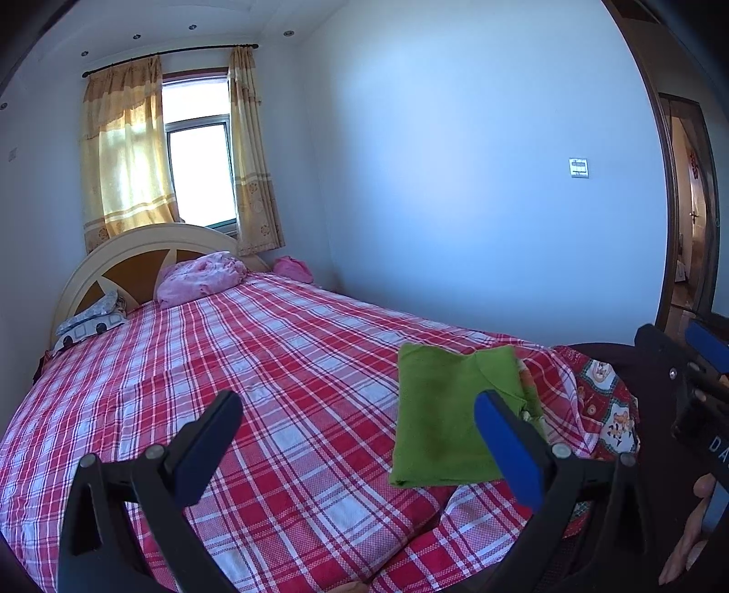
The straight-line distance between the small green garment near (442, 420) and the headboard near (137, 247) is 81 inches.
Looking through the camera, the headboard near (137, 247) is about 57 inches away.
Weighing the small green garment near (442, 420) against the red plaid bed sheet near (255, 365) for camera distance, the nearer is the small green garment.
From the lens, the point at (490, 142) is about 43 inches away.
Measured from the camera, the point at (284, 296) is 45 inches away.
